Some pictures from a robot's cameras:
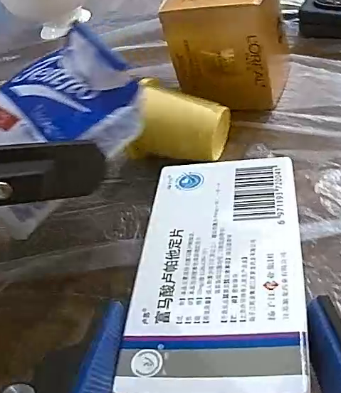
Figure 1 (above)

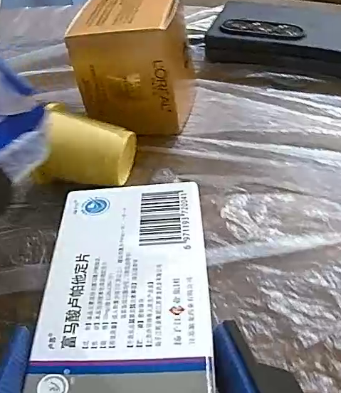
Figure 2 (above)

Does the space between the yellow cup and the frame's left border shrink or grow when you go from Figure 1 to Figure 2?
shrink
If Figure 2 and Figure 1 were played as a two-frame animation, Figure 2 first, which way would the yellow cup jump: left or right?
right
